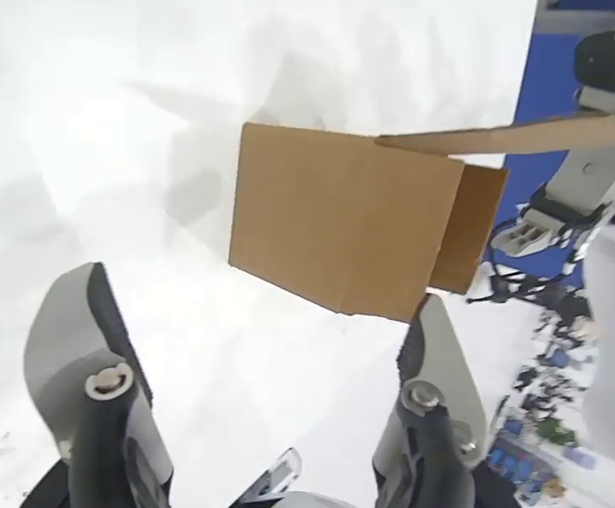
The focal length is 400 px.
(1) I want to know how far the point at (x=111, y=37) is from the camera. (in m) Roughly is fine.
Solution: 0.15
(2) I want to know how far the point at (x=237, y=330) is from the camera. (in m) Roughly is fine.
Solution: 0.26
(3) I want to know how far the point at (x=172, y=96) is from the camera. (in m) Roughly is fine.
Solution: 0.18
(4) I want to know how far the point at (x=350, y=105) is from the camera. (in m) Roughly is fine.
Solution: 0.28
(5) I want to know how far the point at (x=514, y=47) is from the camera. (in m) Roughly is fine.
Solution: 0.48
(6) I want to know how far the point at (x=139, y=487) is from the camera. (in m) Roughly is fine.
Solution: 0.06
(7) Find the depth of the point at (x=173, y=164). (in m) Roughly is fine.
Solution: 0.19
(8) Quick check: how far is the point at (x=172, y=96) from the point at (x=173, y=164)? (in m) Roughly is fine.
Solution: 0.03
